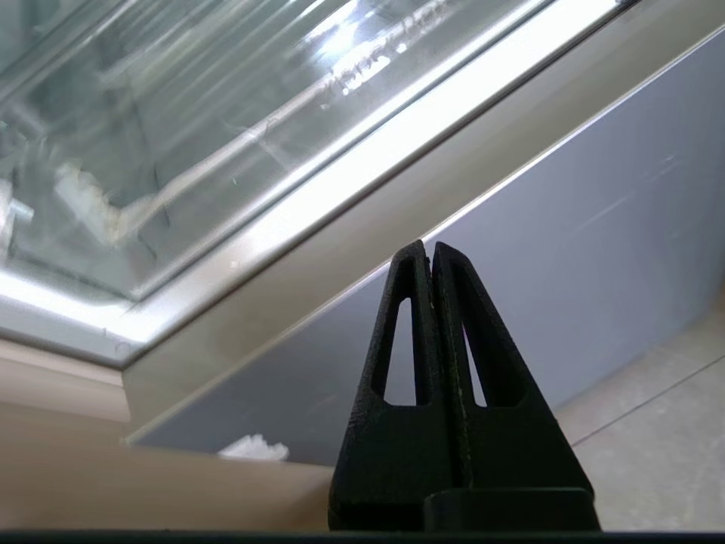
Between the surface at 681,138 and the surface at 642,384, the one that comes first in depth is the surface at 681,138.
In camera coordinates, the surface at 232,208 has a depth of 36.2 cm.
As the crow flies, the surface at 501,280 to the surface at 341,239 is 15.8 cm.
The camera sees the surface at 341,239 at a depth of 36.9 cm.
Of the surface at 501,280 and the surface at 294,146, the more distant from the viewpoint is the surface at 501,280.
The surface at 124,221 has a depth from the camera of 34.9 cm.
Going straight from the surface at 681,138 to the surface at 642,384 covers 67.8 cm.
